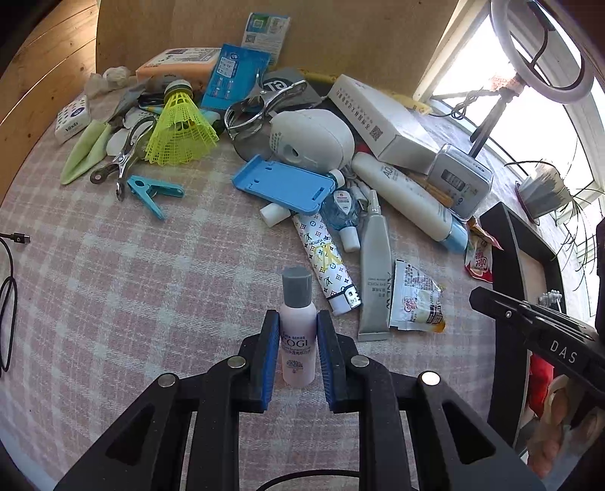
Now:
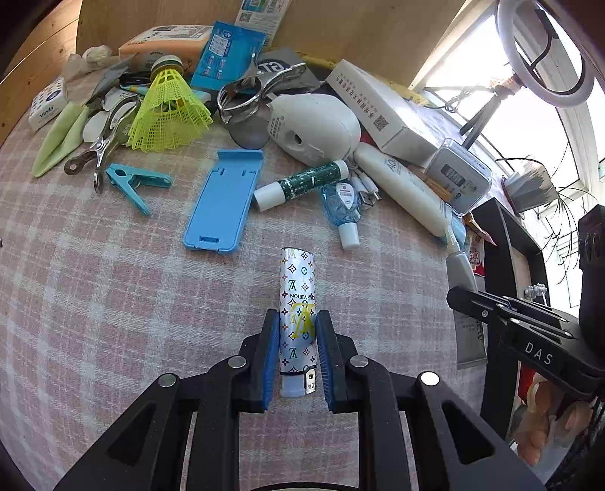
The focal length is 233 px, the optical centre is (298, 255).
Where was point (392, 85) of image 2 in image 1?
[395, 95]
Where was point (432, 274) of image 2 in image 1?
[433, 278]
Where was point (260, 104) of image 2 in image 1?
[264, 121]
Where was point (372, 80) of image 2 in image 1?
[371, 92]
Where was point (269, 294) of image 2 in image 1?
[265, 290]
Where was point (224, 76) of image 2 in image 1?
[231, 96]
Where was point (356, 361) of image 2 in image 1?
on the gripper
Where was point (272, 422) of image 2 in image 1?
hidden
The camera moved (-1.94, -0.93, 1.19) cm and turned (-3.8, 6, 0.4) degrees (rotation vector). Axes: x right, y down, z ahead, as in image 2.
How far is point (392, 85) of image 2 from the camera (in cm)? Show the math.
Same point in image 1: (395, 95)
Lens distortion: too large to triangulate
Depth ≈ 22.8 cm
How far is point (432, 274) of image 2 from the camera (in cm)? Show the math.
Same point in image 1: (433, 278)
Lens distortion: too large to triangulate
Depth ≈ 18.5 cm
